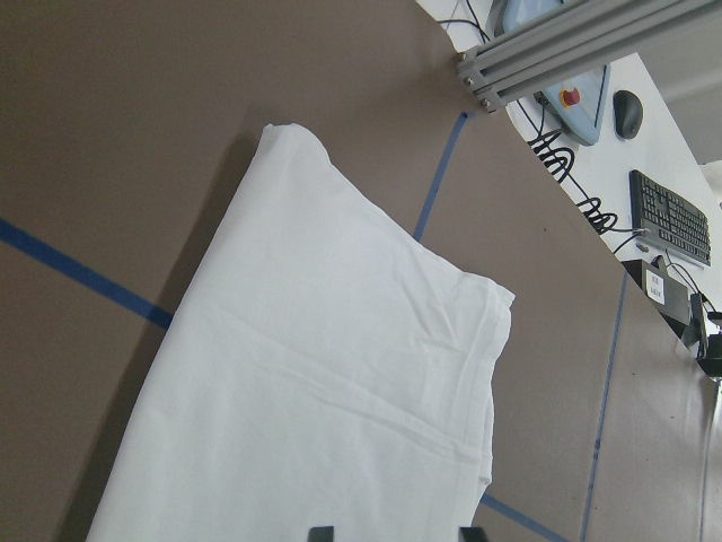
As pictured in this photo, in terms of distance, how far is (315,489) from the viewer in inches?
14.80

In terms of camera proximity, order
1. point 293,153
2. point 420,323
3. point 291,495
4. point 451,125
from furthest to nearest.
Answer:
point 451,125
point 420,323
point 293,153
point 291,495

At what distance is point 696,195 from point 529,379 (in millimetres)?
1127

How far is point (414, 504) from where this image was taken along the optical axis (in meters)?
0.435

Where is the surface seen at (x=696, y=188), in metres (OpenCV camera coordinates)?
(0.899, -0.231, 1.403)

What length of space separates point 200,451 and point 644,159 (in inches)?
46.55

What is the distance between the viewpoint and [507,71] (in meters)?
0.523

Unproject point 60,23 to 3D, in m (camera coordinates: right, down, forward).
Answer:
(-0.174, -0.145, 0.301)

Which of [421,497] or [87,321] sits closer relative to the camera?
[87,321]

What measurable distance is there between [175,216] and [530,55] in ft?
1.209

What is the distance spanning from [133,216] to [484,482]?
38.9 cm

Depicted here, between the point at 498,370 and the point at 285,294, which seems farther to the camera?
the point at 498,370

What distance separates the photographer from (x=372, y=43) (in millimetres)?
475

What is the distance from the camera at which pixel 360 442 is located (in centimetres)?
40.9

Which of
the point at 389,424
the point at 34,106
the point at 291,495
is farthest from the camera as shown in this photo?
the point at 389,424

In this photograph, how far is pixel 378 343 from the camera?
43.5 centimetres

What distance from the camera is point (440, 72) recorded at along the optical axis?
53.8cm

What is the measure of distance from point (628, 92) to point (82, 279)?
45.58 inches

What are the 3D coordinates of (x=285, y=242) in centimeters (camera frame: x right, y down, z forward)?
(-5.5, -2.3, 38.6)

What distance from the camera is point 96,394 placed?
29.0 cm

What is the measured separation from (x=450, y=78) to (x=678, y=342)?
661 millimetres

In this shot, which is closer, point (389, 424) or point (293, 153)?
point (293, 153)

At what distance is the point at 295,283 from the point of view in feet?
1.267
